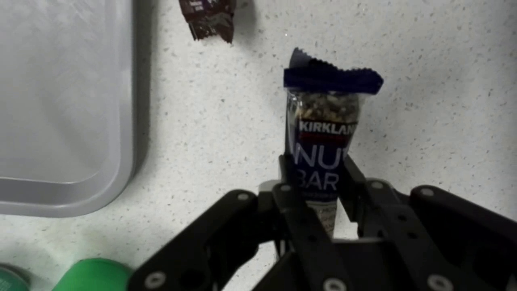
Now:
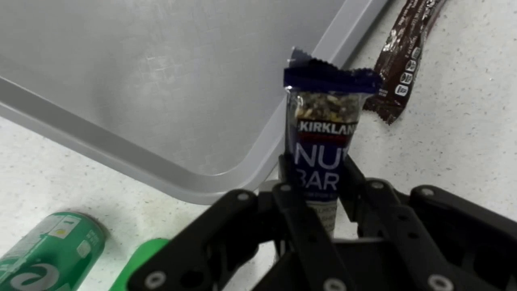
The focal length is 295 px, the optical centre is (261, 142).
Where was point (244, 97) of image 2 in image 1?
[65, 80]
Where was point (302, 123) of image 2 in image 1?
moved
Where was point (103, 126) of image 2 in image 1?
out of view
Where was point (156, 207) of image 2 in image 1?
[57, 231]
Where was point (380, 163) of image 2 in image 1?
[268, 94]
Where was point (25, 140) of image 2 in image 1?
out of view
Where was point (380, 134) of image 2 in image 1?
[247, 60]
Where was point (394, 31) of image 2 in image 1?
out of view
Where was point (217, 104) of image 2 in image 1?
[41, 99]
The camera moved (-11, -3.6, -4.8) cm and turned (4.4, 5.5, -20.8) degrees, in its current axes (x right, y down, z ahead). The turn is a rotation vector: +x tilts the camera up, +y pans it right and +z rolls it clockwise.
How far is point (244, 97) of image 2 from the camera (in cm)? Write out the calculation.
Match in image 1: (65, 80)
Lens distortion: small
Without the rotation = (65, 80) rotated by (-4.4, -5.5, 20.8) degrees = (60, 26)
Disparity in x = 60 - 244 = -184 px
Pixels from centre = 60 - 261 = -201 px
Depth = (focal length * move right - pixels from centre * move ahead) / disparity = (295 * (-11) - (-201) * (-4.8)) / (-184) = (-3245 - 964.8) / (-184) = -4209.8 / (-184) = 22.9 cm
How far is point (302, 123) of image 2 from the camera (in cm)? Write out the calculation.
Match in image 1: it moved, so can't triangulate
Depth ≈ 13.7 cm
